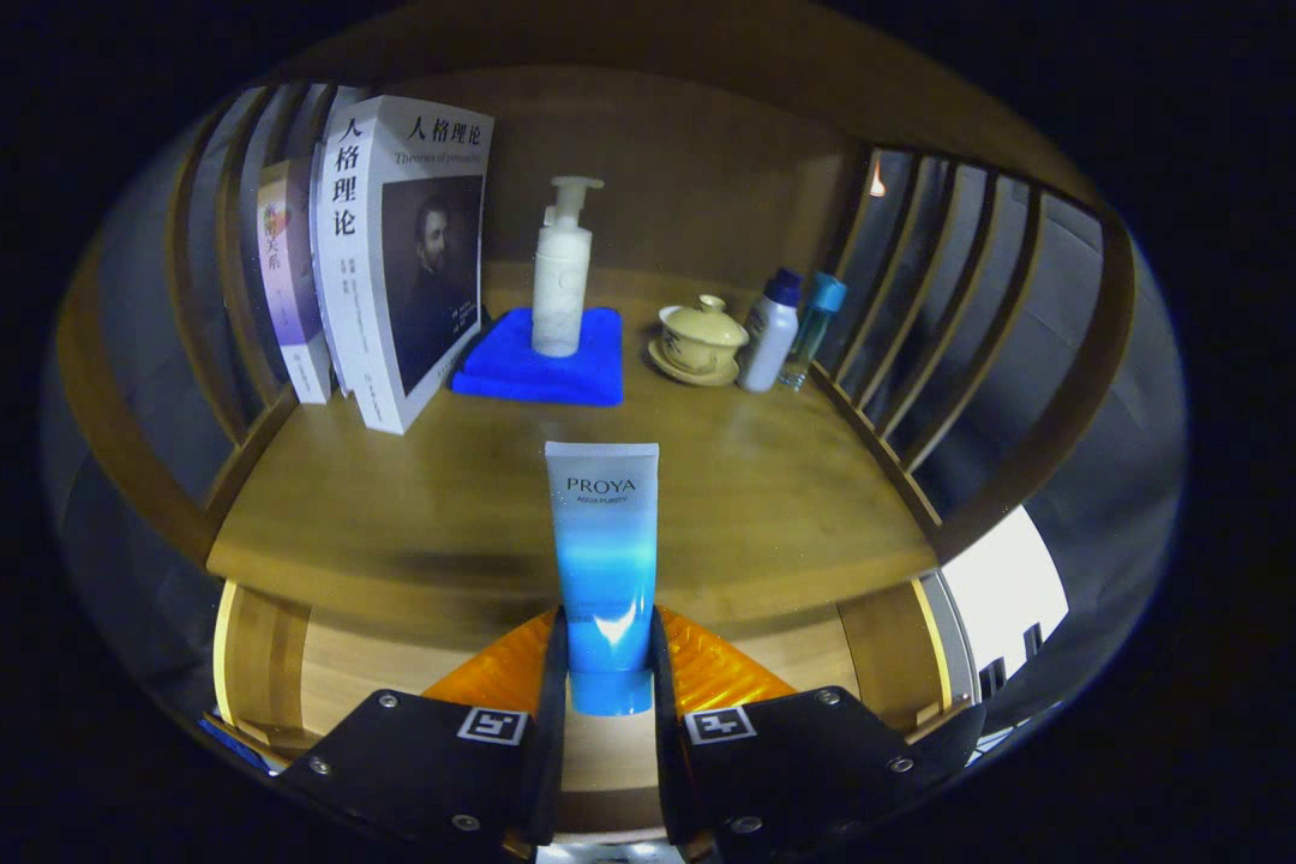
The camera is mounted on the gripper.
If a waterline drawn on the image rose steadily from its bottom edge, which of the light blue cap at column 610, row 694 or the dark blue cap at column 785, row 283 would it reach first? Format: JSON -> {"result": "the light blue cap"}
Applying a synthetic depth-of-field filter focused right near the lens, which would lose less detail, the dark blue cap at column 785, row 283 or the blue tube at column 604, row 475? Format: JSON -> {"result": "the blue tube"}
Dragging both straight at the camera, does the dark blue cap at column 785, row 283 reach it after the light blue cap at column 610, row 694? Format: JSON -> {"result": "yes"}
